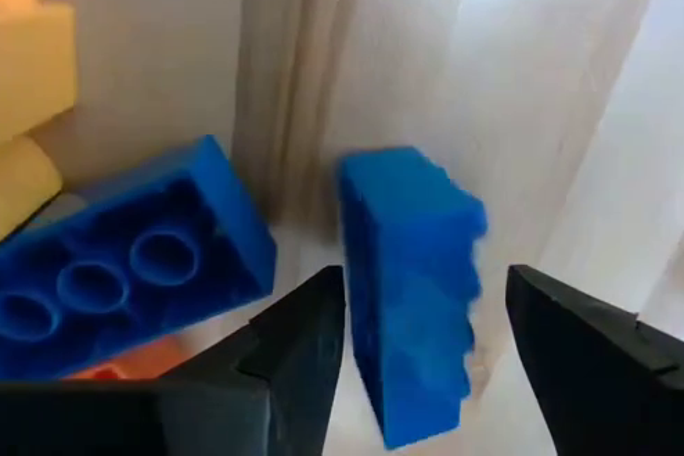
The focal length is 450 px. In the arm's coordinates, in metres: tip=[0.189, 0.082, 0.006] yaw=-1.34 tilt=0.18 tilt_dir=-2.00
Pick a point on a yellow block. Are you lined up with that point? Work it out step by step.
Yellow block: pixel (3, 60)
Where the gripper would land: (433, 286)
Offset right in the picture ≈ -0.074 m
Offset up in the picture ≈ 0.054 m
Picture right, in the arm's axes = (cos(yaw), sin(yaw)) = (cos(-1.34), sin(-1.34)) = (0.229, -0.973)
Picture up, in the arm's axes = (-sin(yaw), cos(yaw)) = (0.973, 0.229)
Move = offset right × picture right + offset up × picture up = -0.074 × (0.229, -0.973) + 0.054 × (0.973, 0.229) = (0.036, 0.084) m
New position = tip + move = (0.189, 0.082) + (0.036, 0.084) = (0.225, 0.166) m
Distance to move = √(0.036² + 0.084²) = 0.091 m
Lined up (within 0.02 m)? 0.091 ≥ 0.02, so no
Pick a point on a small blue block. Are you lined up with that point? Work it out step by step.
Small blue block: pixel (411, 302)
Where the gripper would land: (433, 286)
Offset right in the picture ≈ -0.009 m
Offset up in the picture ≈ 0.009 m (as if seen from straight overhead; perspective puts the point's pixel below the landing spot)
Picture right, in the arm's axes = (cos(yaw), sin(yaw)) = (cos(-1.34), sin(-1.34)) = (0.229, -0.973)
Picture up, in the arm's axes = (-sin(yaw), cos(yaw)) = (0.973, 0.229)
Move = offset right × picture right + offset up × picture up = -0.009 × (0.229, -0.973) + 0.009 × (0.973, 0.229) = (0.007, 0.011) m
New position = tip + move = (0.189, 0.082) + (0.007, 0.011) = (0.196, 0.093) m
Distance to move = √(0.007² + 0.011²) = 0.013 m
Lined up (within 0.02 m)? 0.013 < 0.02, so yes
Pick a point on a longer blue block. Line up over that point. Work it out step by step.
Longer blue block: pixel (105, 283)
Where the gripper would land: (433, 286)
Offset right in the picture ≈ -0.066 m
Offset up in the picture ≈ 0.015 m
Picture right, in the arm's axes = (cos(yaw), sin(yaw)) = (cos(-1.34), sin(-1.34)) = (0.229, -0.973)
Picture up, in the arm's axes = (-sin(yaw), cos(yaw)) = (0.973, 0.229)
Move = offset right × picture right + offset up × picture up = -0.066 × (0.229, -0.973) + 0.015 × (0.973, 0.229) = (-0.001, 0.068) m
New position = tip + move = (0.189, 0.082) + (-0.001, 0.068) = (0.188, 0.150) m
Distance to move = √((-0.001)² + 0.068²) = 0.068 m
Lined up before moving (within 0.02 m)? 0.068 ≥ 0.02, so no
